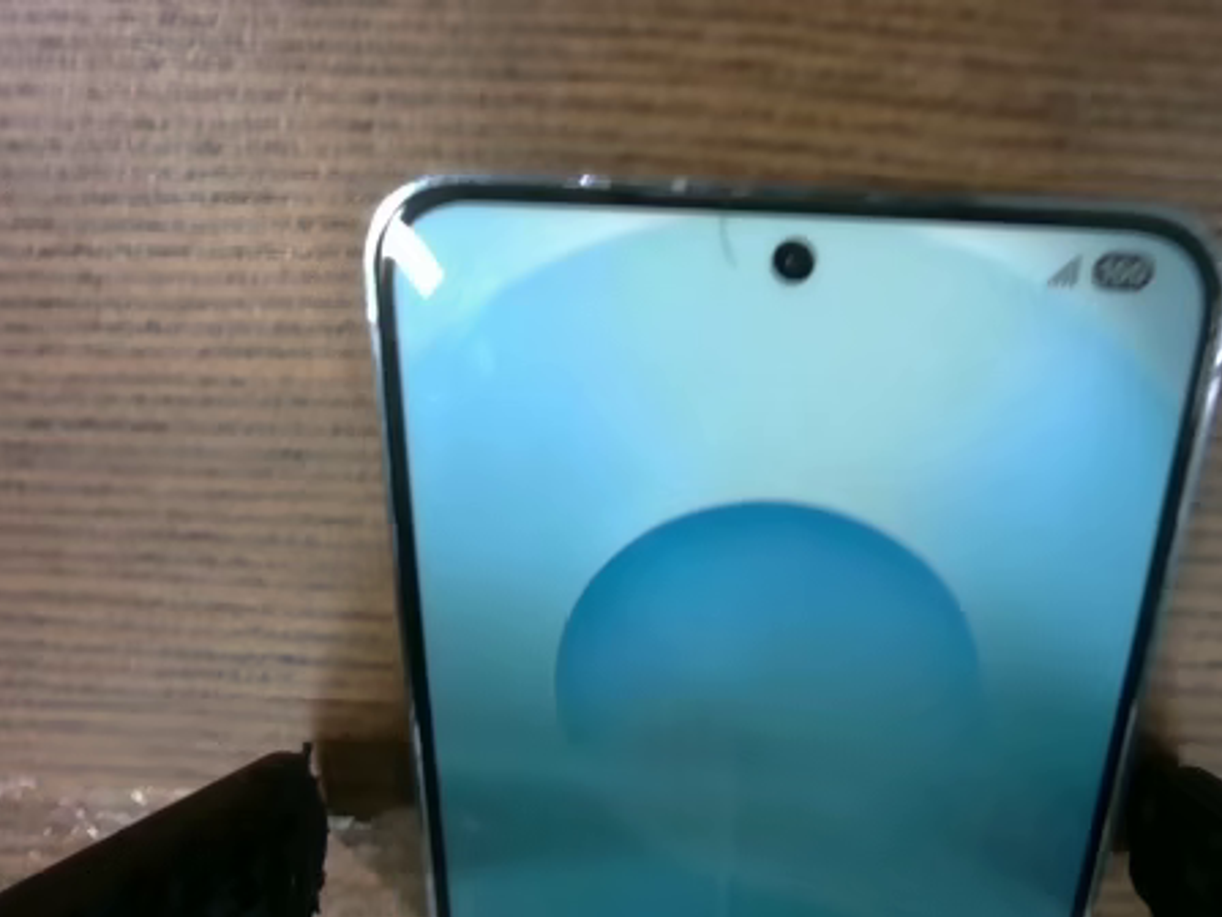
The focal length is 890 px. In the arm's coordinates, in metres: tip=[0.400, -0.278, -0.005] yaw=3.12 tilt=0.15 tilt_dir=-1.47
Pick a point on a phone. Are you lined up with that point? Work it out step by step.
Phone: at (792, 424)
Where the gripper would land: (734, 807)
Gap right in the picture ≈ 0.005 m
Gap up in the picture ≈ 0.043 m
Picture right, in the arm's axes = (cos(yaw), sin(yaw)) = (cos(3.12), sin(3.12)) = (-1.000, 0.022)
Picture up, in the arm's axes = (-sin(yaw), cos(yaw)) = (-0.022, -1.000)
Move = gap right * picture right + gap up * picture up = 0.005 * (-1.000, 0.022) + 0.043 * (-0.022, -1.000) = (-0.006, -0.043) m
Target = tip + move = (0.400, -0.278) + (-0.006, -0.043) = (0.394, -0.321) m
Distance to move = sqrt((-0.006)^2 + (-0.043)^2) = 0.043 m
Lined up (within 0.02 m)? 0.043 >= 0.02, so no
